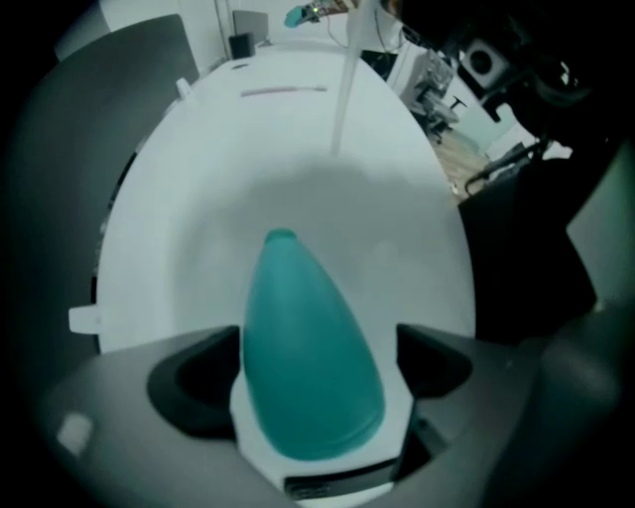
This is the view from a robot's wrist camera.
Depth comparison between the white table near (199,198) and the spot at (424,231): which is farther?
the spot at (424,231)
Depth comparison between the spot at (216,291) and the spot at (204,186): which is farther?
the spot at (204,186)
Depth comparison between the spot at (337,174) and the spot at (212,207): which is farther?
the spot at (337,174)
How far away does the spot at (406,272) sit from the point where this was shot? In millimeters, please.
148 millimeters
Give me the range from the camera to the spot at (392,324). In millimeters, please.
132 millimeters
